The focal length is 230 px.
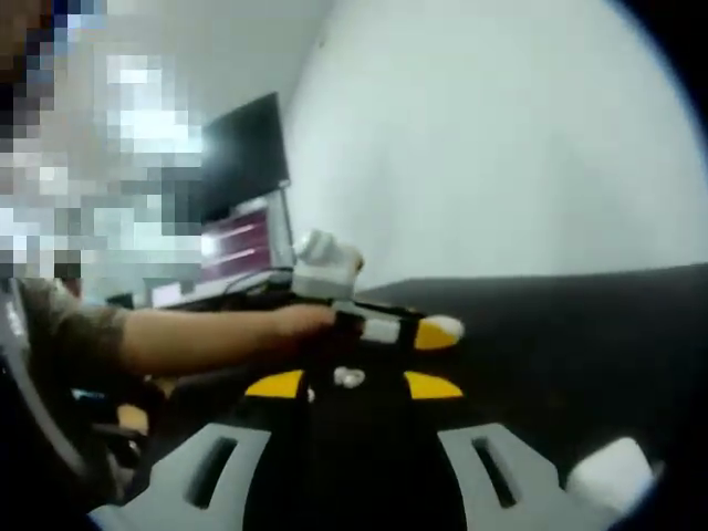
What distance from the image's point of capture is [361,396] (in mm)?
185

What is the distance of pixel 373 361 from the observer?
0.833ft

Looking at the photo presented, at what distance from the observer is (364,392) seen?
192mm

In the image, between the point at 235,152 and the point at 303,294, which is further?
the point at 235,152

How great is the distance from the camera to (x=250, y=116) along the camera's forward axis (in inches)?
24.66

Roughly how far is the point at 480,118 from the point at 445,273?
471mm

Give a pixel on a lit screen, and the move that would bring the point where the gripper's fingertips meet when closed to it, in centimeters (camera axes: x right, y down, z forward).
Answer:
(238, 246), offset (-41.6, -12.8, 62.1)

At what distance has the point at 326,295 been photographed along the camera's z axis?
24.0cm

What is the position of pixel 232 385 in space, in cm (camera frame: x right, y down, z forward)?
(-14.8, 14.5, 23.3)

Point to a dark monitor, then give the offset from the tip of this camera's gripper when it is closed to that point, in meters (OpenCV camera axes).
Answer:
(238, 149), offset (-0.405, -0.453, 0.530)

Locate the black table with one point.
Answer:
(575, 332)

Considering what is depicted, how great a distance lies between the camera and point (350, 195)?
3.614 feet

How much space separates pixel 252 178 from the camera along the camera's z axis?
0.669 m

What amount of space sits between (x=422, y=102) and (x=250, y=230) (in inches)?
28.13

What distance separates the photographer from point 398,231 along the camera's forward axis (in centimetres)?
85.1

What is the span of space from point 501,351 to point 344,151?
1102 millimetres

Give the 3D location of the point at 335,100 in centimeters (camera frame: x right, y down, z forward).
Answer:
(-9.9, -88.8, 102.0)

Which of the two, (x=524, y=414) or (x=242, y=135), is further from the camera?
(x=242, y=135)

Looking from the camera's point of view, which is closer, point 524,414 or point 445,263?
point 524,414

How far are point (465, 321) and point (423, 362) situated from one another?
12.0cm
